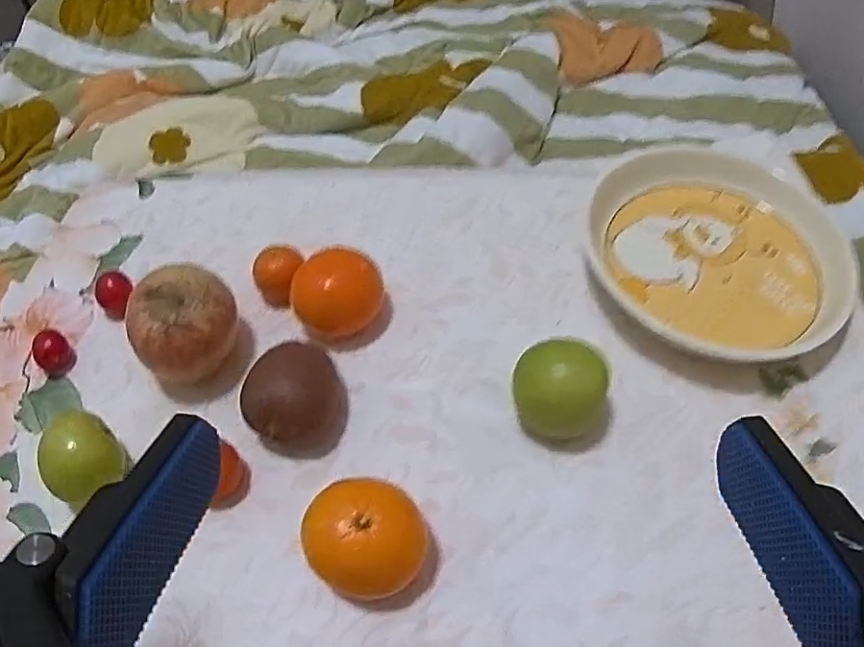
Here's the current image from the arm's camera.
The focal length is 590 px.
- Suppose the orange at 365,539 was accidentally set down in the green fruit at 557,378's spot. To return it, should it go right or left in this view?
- left
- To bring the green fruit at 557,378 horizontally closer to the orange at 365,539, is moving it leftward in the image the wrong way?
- no
